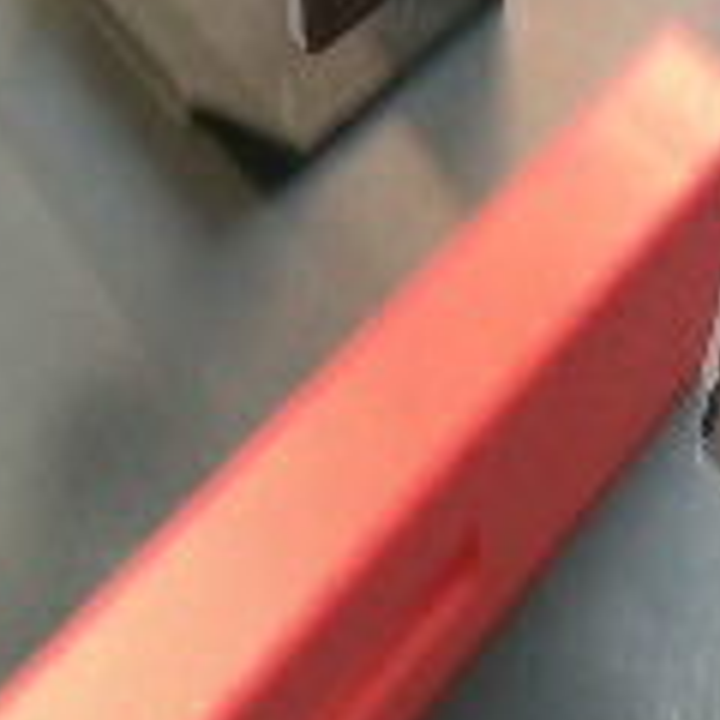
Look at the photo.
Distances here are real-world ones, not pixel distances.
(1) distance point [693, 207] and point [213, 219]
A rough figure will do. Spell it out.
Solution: Fourteen centimetres.
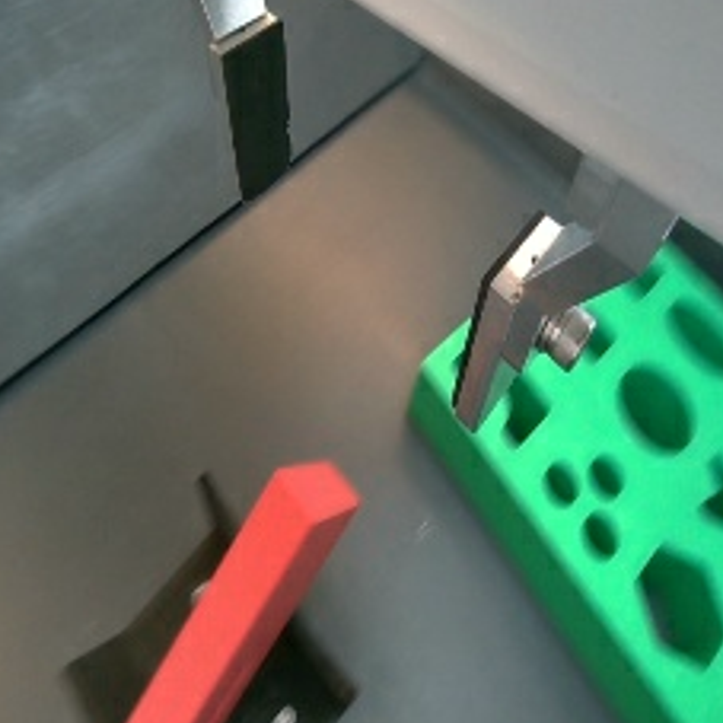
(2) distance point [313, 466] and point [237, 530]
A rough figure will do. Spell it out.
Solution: Seven centimetres.
